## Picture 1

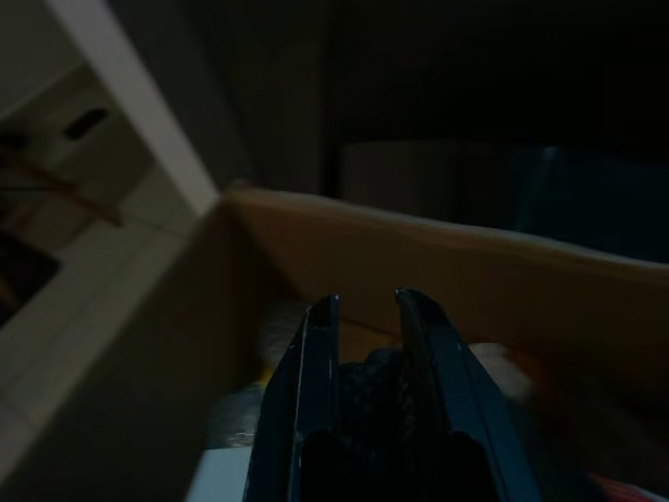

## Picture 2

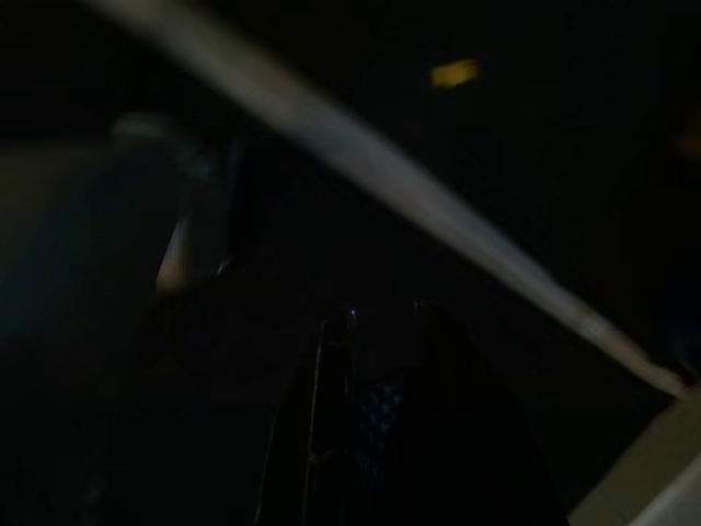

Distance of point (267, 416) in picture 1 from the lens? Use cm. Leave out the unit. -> 7.1
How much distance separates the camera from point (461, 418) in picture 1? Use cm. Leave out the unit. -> 6.7
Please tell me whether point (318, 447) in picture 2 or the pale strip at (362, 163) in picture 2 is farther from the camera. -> pale strip at (362, 163) in picture 2
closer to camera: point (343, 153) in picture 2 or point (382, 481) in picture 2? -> point (382, 481) in picture 2
